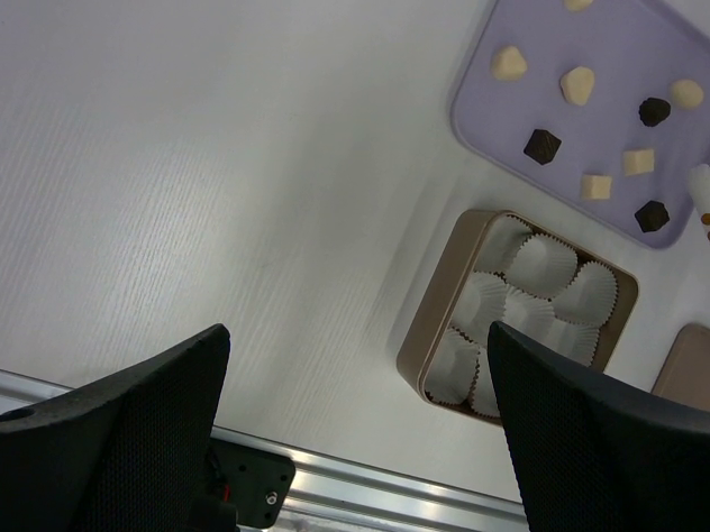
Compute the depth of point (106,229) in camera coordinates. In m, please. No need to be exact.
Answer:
0.35 m
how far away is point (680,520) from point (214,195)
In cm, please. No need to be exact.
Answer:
36 cm
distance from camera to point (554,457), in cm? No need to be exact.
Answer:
10 cm
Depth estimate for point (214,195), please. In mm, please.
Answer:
369 mm
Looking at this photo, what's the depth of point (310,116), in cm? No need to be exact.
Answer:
38 cm
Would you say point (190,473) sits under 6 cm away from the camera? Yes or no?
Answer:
no
